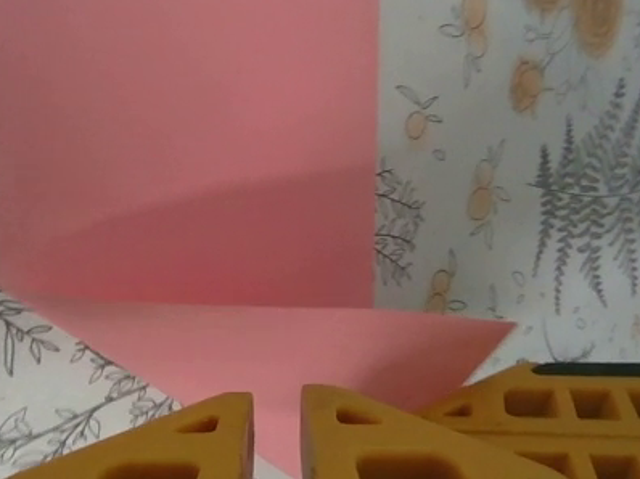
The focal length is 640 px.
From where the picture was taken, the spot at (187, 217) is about 0.13 meters away.
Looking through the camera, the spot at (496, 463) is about 0.07 meters away.
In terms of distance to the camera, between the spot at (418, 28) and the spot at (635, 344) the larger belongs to the spot at (635, 344).
